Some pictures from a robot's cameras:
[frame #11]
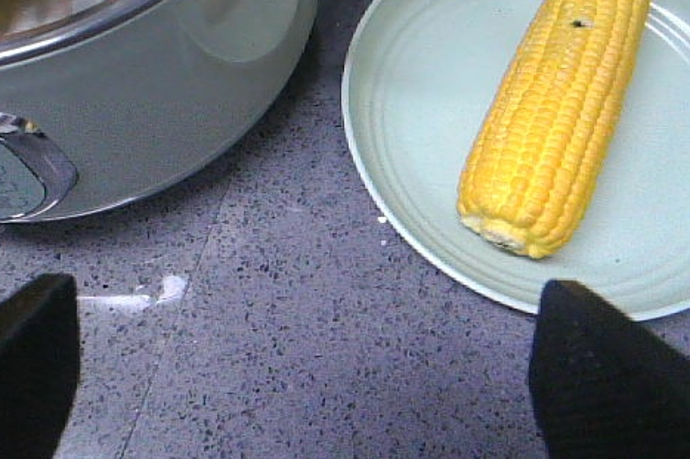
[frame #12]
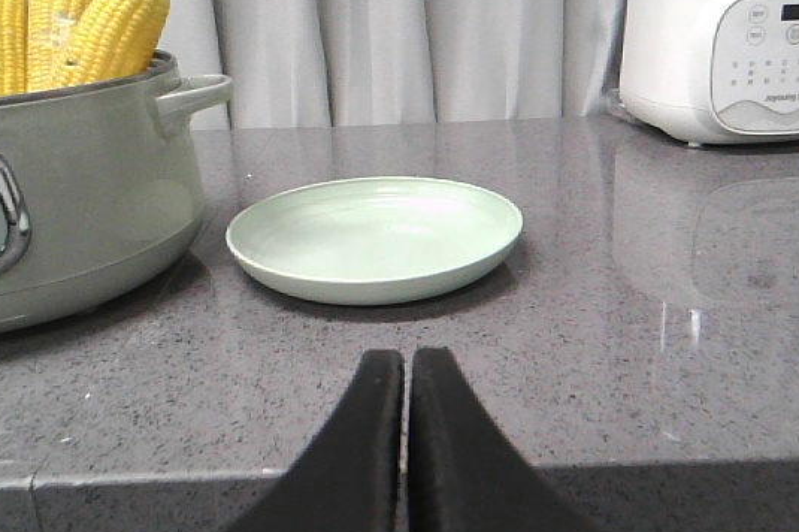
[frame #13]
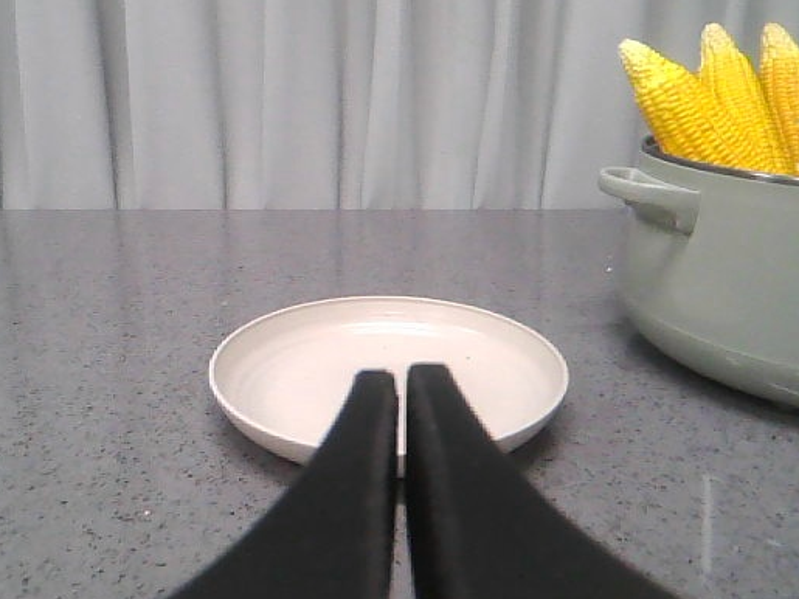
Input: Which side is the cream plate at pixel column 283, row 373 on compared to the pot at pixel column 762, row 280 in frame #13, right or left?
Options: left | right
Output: left
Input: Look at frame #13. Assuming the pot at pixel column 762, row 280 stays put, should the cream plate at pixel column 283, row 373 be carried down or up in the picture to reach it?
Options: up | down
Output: up
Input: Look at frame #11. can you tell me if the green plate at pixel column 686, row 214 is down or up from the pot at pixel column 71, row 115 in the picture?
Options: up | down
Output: down
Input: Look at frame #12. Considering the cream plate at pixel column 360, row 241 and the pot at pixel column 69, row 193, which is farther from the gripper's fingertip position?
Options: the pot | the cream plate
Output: the cream plate
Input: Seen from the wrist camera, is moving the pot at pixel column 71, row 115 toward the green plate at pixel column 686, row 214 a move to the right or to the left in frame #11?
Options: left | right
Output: right
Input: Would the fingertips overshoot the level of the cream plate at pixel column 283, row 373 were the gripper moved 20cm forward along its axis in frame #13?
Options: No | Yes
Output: No
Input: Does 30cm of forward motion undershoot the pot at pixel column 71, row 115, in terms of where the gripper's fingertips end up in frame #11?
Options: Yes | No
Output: No
